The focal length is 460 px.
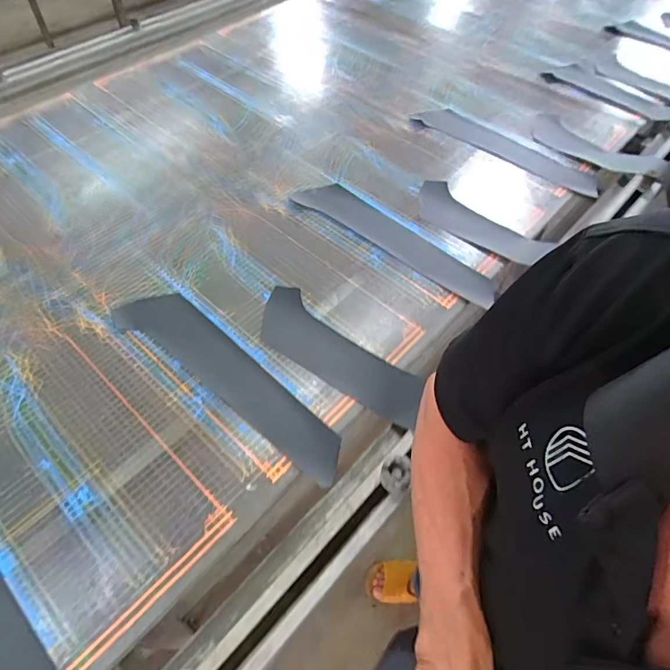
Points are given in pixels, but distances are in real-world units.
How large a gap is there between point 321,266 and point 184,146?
17.31 inches

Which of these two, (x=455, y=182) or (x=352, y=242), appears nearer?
(x=352, y=242)

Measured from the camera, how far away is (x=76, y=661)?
1.555 feet

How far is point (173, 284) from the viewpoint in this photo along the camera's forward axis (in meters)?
0.759

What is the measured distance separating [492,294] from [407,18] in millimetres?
993

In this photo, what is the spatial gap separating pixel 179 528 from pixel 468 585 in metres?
0.349

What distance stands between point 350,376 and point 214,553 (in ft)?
0.928

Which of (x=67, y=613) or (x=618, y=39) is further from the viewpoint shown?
(x=618, y=39)

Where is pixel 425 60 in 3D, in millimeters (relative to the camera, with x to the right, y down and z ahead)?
(217, -659, 1116)

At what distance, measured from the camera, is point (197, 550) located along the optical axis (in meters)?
0.538

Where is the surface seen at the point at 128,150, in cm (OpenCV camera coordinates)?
(-42.5, -38.0, 95.7)

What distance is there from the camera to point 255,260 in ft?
2.589

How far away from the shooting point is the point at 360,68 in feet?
3.673

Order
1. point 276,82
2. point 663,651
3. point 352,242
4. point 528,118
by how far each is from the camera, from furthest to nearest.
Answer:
point 276,82 → point 528,118 → point 352,242 → point 663,651

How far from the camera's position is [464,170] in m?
0.920

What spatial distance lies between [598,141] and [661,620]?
103.0 centimetres

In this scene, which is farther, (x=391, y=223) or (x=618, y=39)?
(x=618, y=39)

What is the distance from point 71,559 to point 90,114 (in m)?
0.919

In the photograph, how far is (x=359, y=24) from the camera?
4.083 feet

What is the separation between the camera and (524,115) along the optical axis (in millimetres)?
1023

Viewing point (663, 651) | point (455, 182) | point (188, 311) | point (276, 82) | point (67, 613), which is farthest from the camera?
point (276, 82)

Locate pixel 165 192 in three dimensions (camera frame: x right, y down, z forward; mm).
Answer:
(-323, -271, 885)

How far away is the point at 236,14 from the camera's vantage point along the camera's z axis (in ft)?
4.429
